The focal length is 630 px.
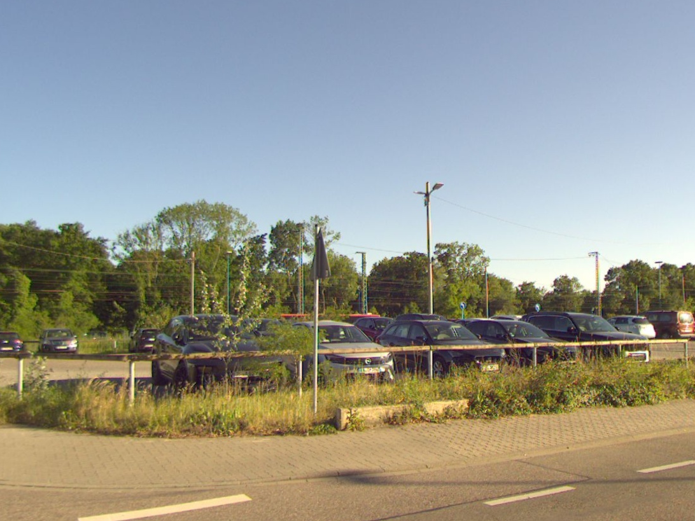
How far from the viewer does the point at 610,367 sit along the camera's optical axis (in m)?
11.1

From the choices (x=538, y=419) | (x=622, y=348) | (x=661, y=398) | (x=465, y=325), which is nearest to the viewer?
(x=538, y=419)

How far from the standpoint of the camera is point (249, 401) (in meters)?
9.60

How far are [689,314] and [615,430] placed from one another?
32494 mm

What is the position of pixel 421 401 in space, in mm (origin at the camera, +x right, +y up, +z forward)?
(1128, -2070, 9394)

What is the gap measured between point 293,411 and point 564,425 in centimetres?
386

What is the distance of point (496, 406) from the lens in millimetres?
9754

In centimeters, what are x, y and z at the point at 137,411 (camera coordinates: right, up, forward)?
(-298, -207, 896)

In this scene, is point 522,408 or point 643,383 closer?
point 522,408

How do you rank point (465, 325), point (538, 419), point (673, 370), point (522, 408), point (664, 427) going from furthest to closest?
point (465, 325), point (673, 370), point (522, 408), point (538, 419), point (664, 427)

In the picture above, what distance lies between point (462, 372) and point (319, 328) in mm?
2839

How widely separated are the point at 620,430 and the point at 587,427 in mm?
417

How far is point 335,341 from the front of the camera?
1227cm

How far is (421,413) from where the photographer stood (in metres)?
9.27

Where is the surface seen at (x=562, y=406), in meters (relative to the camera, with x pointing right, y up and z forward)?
(3.51, -2.28, 9.90)

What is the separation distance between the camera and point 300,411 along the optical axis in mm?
8973

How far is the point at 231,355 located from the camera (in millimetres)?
11743

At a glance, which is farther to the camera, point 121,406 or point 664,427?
point 121,406

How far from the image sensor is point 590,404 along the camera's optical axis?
9962 mm

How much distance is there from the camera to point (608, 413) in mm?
9116

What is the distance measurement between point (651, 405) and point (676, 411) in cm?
56

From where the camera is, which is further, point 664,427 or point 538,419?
point 538,419

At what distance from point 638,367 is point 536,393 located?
2.56 meters
